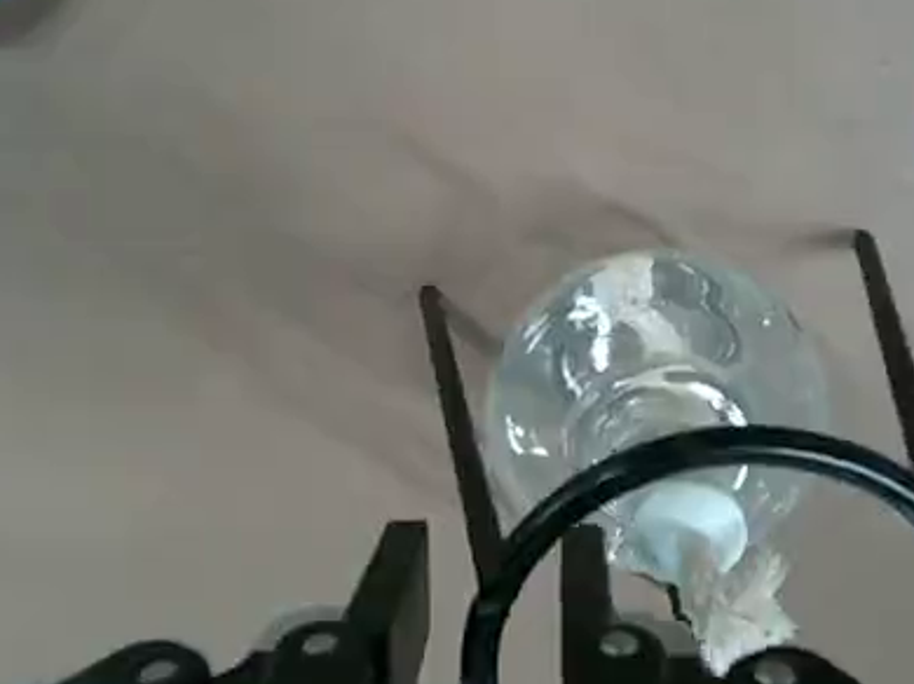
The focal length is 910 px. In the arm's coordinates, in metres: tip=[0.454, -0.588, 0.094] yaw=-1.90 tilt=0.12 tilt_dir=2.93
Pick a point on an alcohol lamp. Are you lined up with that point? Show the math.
Alcohol lamp: pixel (659, 368)
Spot straight below the gripper: (497, 572)
Offset right in the image ≈ 0.037 m
Offset up in the image ≈ 0.010 m
Image right, in the arm's axes = (cos(yaw), sin(yaw)) = (cos(-1.90), sin(-1.90)) = (-0.323, -0.946)
Image up, in the arm's axes = (-sin(yaw), cos(yaw)) = (0.946, -0.323)
Move = offset right * image right + offset up * image up = 0.037 * (-0.323, -0.946) + 0.010 * (0.946, -0.323) = (-0.002, -0.038) m
New position = tip + move = (0.454, -0.588) + (-0.002, -0.038) = (0.452, -0.626) m
Length of the move = sqrt((-0.002)^2 + (-0.038)^2) = 0.038 m
Lined up (within 0.02 m)? 0.038 >= 0.02, so no
